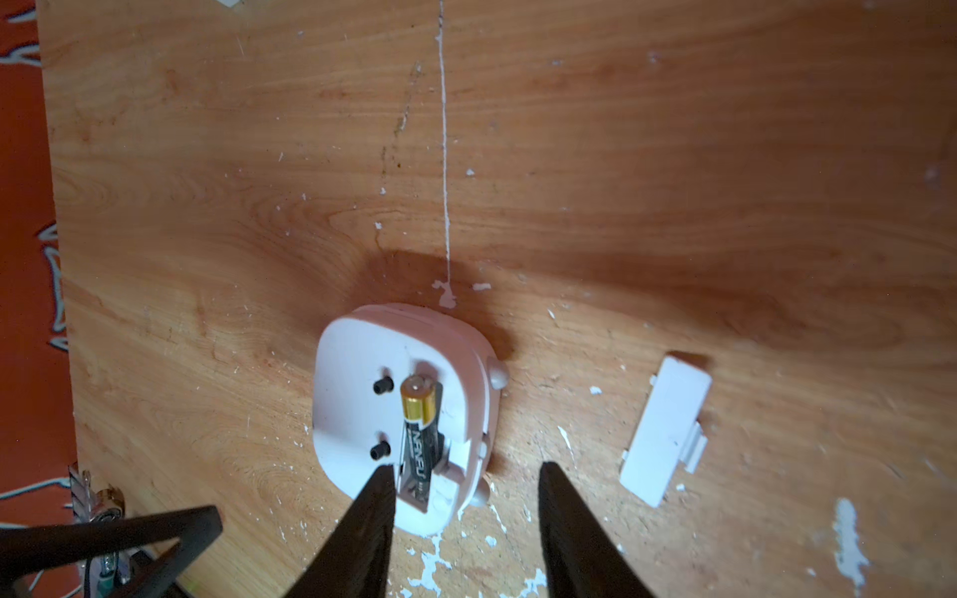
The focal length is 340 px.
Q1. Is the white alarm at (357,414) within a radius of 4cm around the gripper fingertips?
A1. No

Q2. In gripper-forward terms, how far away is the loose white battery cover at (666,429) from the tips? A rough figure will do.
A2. That'd be 4cm.

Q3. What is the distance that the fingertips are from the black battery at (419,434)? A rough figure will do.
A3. I'd put it at 5cm.

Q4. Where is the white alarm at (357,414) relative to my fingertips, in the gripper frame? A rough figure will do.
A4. It's 6cm to the left, 4cm down and 6cm forward in the gripper's frame.

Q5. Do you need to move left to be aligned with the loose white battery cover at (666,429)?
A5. No

